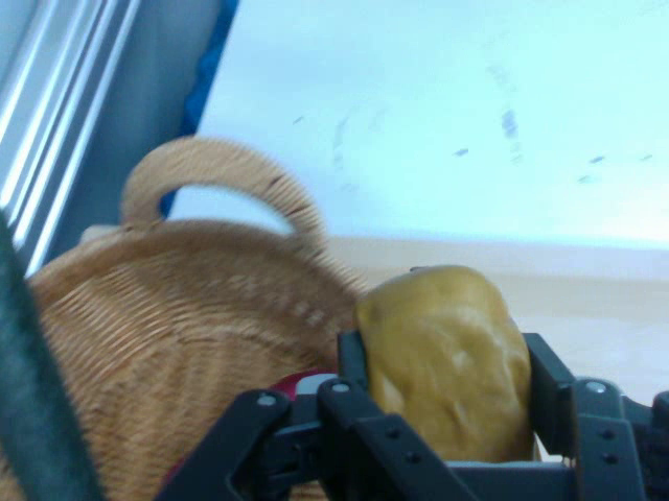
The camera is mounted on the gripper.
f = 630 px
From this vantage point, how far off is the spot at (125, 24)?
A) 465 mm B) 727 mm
A) 465 mm

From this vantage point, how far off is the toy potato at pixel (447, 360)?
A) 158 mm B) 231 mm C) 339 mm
A) 158 mm

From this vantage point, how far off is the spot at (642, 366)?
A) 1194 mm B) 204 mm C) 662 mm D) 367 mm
D) 367 mm

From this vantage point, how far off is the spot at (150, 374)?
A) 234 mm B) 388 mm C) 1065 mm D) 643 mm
B) 388 mm

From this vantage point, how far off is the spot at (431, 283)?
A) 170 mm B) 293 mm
A) 170 mm

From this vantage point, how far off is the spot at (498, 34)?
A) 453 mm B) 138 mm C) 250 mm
A) 453 mm

